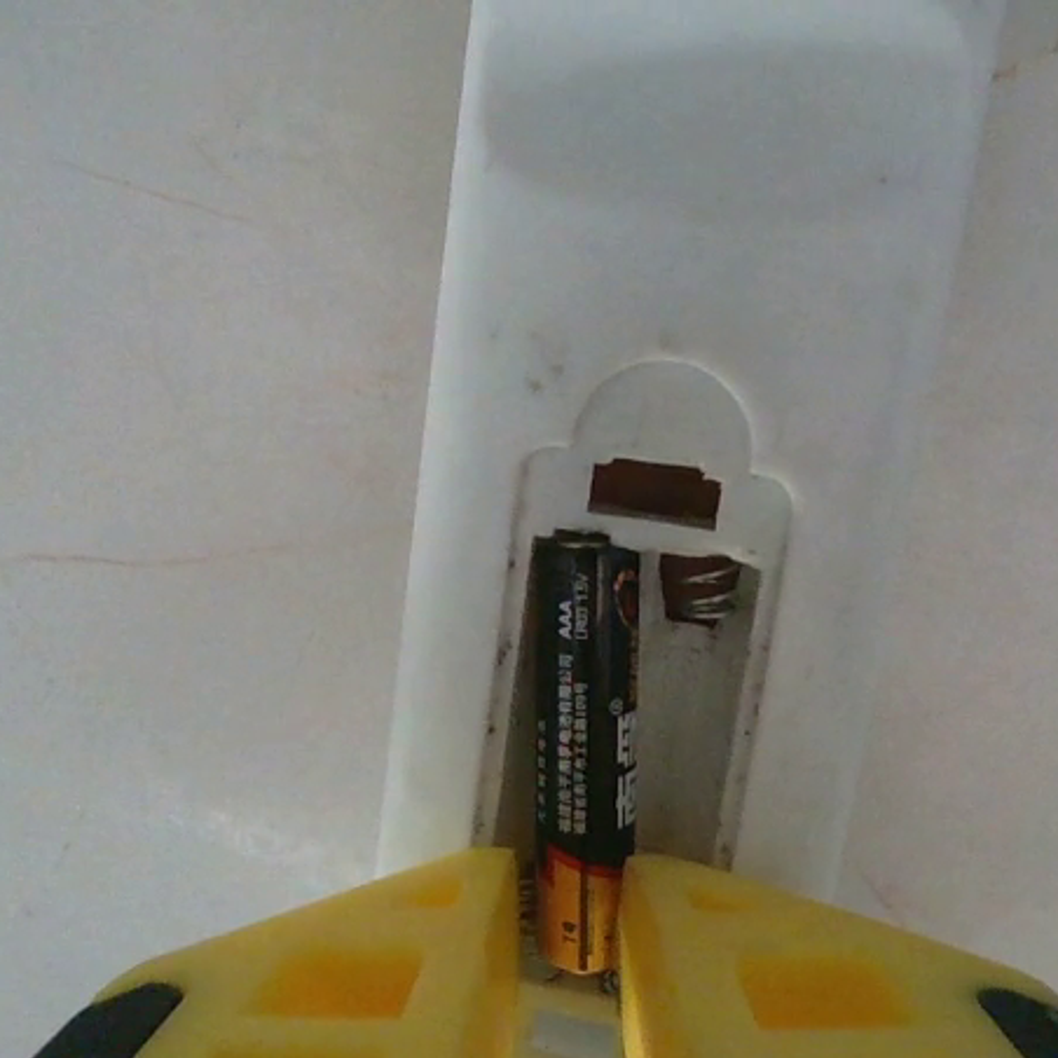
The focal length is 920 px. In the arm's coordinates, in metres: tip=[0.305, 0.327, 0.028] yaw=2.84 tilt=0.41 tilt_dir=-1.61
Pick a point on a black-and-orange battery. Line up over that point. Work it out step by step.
Black-and-orange battery: at (586, 703)
Where the gripper would land: (575, 890)
Gap right in the image ≈ 0.001 m
Gap up in the image ≈ 0.021 m
Image right, in the arm's axes = (cos(yaw), sin(yaw)) = (cos(2.84), sin(2.84)) = (-0.955, 0.297)
Image up, in the arm's axes = (-sin(yaw), cos(yaw)) = (-0.297, -0.955)
Move = gap right * image right + gap up * image up = 0.001 * (-0.955, 0.297) + 0.021 * (-0.297, -0.955) = (-0.007, -0.020) m
Target = tip + move = (0.305, 0.327) + (-0.007, -0.020) = (0.298, 0.307) m
Distance to move = sqrt((-0.007)^2 + (-0.020)^2) = 0.021 m
Lined up already (within 0.02 m)? 0.021 >= 0.02, so no
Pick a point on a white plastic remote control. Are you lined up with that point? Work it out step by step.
White plastic remote control: at (708, 282)
Where the gripper would land: (575, 890)
Gap right in the image ≈ 0.012 m
Gap up in the image ≈ 0.060 m
Image right, in the arm's axes = (cos(yaw), sin(yaw)) = (cos(2.84), sin(2.84)) = (-0.955, 0.297)
Image up, in the arm's axes = (-sin(yaw), cos(yaw)) = (-0.297, -0.955)
Move = gap right * image right + gap up * image up = 0.012 * (-0.955, 0.297) + 0.060 * (-0.297, -0.955) = (-0.029, -0.054) m
Target = tip + move = (0.305, 0.327) + (-0.029, -0.054) = (0.276, 0.273) m
Distance to move = sqrt((-0.029)^2 + (-0.054)^2) = 0.061 m
Lined up (within 0.02 m)? 0.061 >= 0.02, so no
